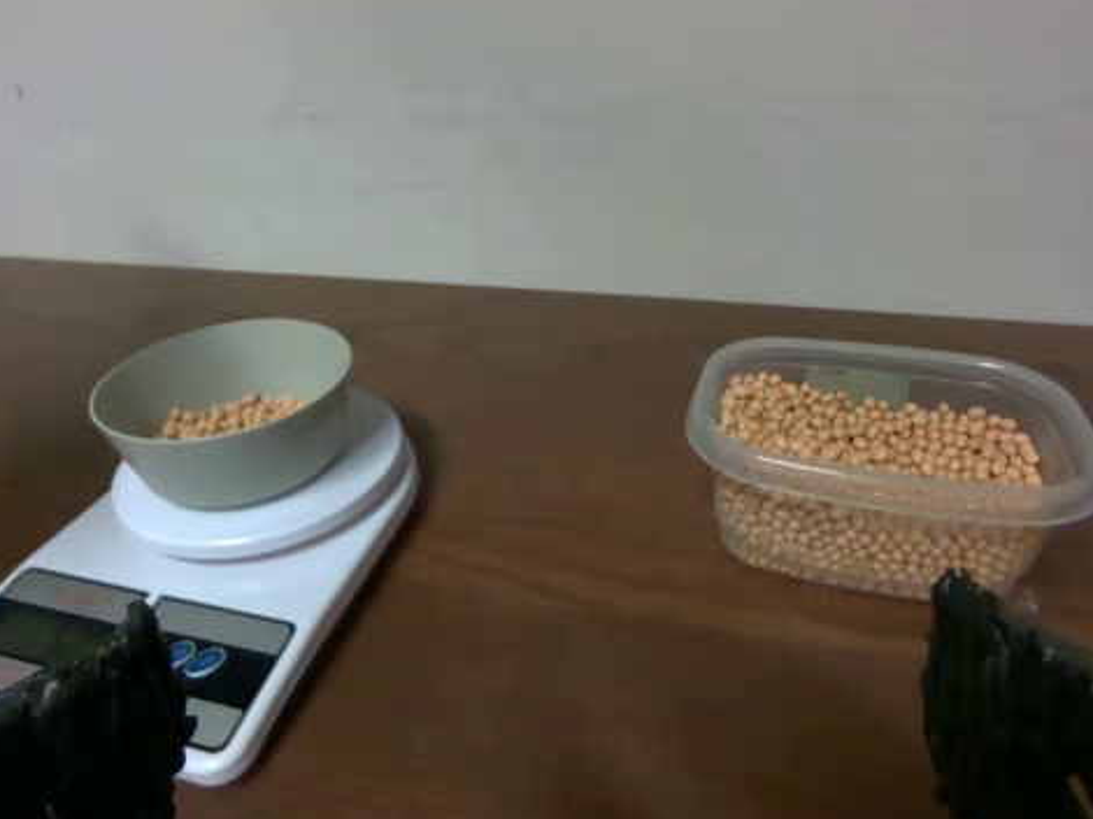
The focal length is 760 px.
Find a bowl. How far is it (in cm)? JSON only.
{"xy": [256, 354], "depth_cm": 40.9}
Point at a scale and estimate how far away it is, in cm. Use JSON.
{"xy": [247, 573], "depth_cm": 32.9}
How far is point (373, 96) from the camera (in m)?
0.61
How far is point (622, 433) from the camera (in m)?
0.45
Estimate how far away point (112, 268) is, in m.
0.75
